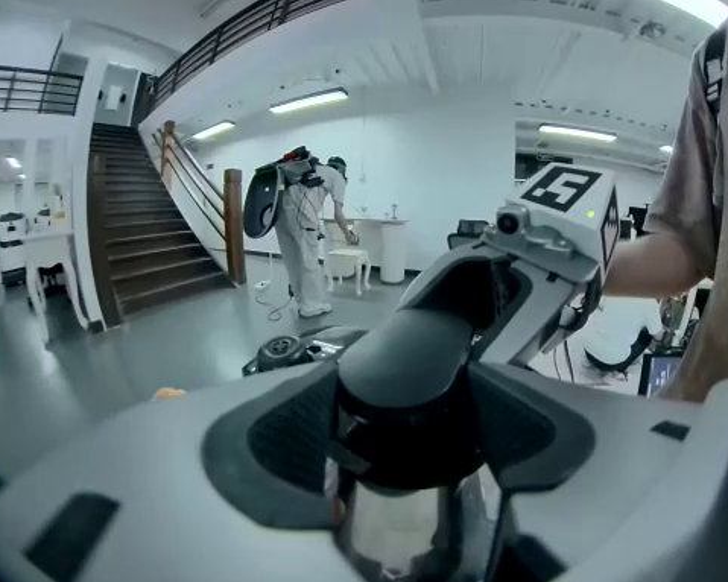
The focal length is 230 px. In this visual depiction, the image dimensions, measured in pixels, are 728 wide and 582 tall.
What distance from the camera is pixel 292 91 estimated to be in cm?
251.6

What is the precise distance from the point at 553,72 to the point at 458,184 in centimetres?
179.5

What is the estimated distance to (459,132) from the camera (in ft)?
7.122

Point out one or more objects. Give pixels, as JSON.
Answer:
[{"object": "handle", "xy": [423, 353]}]

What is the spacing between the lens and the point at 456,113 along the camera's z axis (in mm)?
2099

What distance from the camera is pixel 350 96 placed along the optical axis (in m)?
2.524

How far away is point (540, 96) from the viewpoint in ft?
5.859

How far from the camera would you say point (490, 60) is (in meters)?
1.422

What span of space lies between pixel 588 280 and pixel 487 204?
275.6 centimetres

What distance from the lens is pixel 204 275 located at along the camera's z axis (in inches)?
95.02

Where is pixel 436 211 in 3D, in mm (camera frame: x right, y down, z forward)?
(885, -964, 2586)

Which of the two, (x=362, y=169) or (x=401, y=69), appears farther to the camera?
(x=362, y=169)

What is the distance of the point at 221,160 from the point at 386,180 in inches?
137.28

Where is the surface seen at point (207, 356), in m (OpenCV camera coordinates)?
(-0.981, 0.429, 1.337)

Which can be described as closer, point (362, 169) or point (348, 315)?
point (348, 315)

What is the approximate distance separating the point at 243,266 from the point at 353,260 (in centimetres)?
126.5

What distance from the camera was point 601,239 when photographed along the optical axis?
0.097 m
